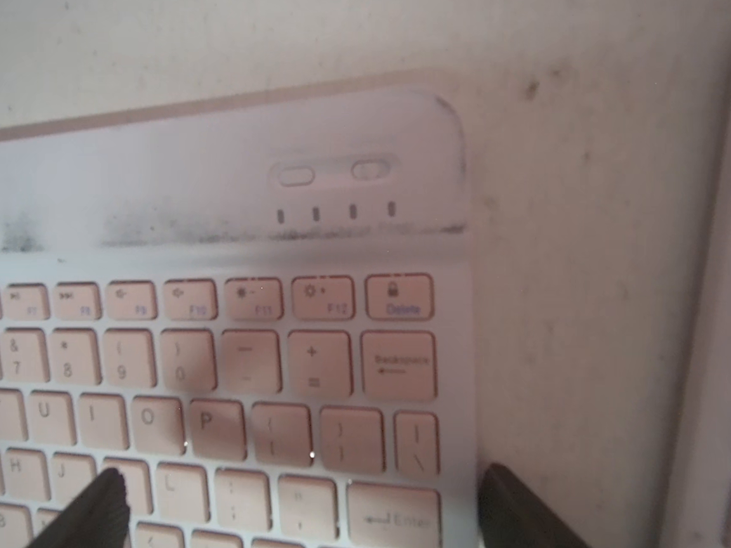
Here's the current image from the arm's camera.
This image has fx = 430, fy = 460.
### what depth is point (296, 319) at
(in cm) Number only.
10.5

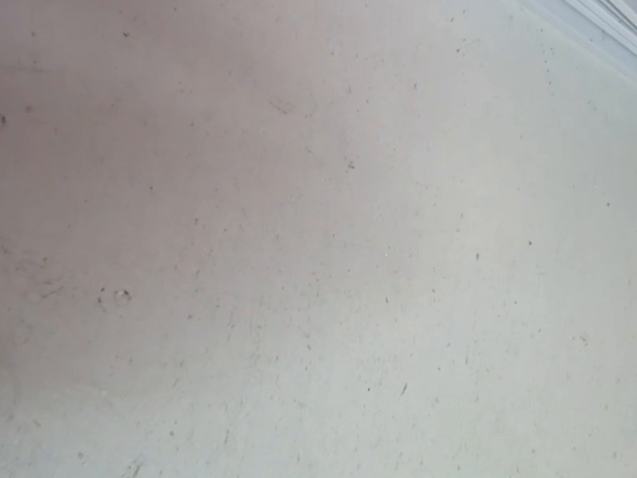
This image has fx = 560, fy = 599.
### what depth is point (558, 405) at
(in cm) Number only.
25.4

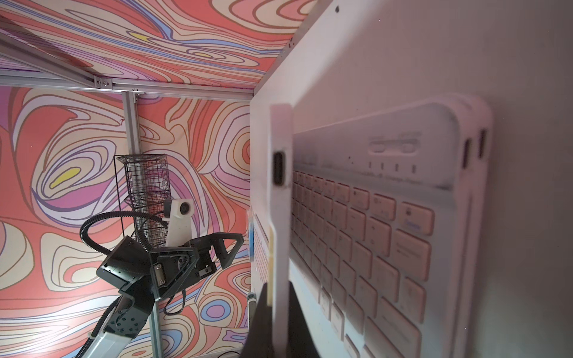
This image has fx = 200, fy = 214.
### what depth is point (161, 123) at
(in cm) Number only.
66.8

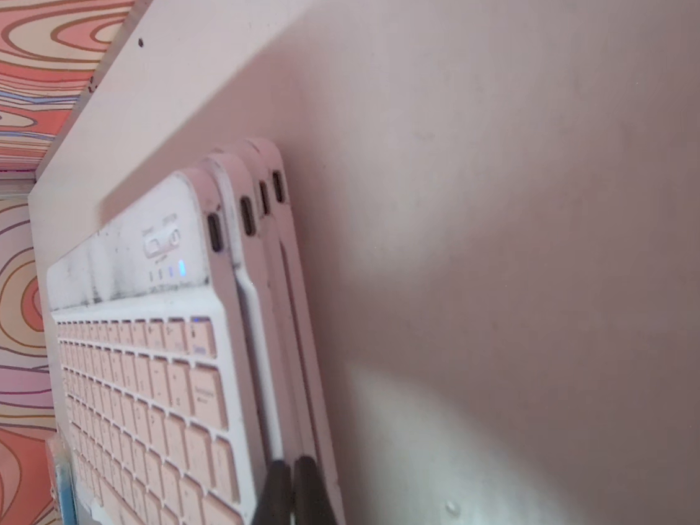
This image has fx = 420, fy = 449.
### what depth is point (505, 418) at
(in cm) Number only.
9.4

